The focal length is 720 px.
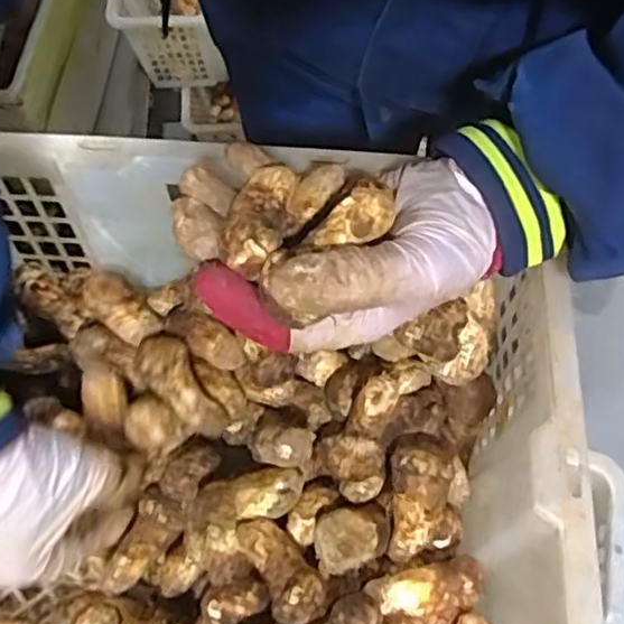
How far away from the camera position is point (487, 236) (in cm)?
29.5

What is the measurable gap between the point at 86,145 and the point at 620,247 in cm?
26.9

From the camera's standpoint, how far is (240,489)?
0.37 meters

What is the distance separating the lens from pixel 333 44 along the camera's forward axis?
43.2 centimetres

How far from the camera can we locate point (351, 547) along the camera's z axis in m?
0.36

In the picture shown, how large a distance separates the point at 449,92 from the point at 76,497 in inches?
11.86

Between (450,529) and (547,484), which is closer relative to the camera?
(547,484)

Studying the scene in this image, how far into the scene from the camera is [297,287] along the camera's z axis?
252 mm

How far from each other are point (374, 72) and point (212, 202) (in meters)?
0.19

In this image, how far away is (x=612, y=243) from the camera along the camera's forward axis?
27.6 centimetres

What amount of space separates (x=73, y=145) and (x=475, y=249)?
21.8 cm

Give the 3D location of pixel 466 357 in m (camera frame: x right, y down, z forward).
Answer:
(0.081, 0.024, 0.371)

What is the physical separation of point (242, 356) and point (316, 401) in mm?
49

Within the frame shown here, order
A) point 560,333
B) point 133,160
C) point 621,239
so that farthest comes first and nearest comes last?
1. point 133,160
2. point 560,333
3. point 621,239

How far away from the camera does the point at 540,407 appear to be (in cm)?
31.1

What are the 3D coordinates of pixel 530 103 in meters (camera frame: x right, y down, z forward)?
(0.090, -0.086, 0.284)

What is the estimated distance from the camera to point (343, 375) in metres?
0.40

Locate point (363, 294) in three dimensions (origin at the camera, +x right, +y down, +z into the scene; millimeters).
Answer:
(19, -7, 260)

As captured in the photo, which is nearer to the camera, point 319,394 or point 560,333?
point 560,333

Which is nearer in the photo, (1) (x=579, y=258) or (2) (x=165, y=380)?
(1) (x=579, y=258)

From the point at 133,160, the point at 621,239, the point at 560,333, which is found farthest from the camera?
the point at 133,160

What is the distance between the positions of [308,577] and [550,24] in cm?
29.9

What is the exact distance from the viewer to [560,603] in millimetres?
273
